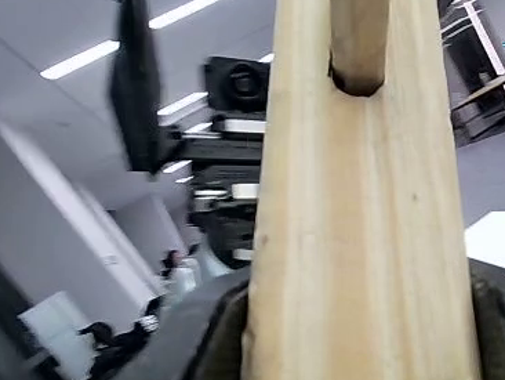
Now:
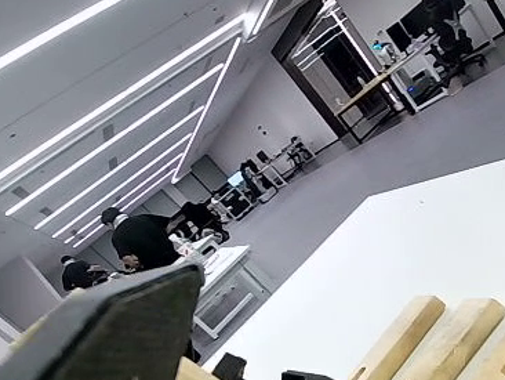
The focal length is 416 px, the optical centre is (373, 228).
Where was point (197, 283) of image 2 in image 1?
on the gripper
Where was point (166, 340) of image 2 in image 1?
on the gripper
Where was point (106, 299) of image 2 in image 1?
on the gripper
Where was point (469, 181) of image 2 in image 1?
out of view
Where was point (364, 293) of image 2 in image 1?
hidden
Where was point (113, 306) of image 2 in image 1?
on the gripper
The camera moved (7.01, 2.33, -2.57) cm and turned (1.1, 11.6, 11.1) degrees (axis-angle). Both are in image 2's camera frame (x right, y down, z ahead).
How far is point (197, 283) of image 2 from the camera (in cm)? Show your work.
Match in image 1: it moves with the camera, so can't triangulate
Depth ≈ 9.1 cm
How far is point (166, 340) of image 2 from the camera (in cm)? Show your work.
Match in image 1: it moves with the camera, so can't triangulate
Depth ≈ 7.7 cm
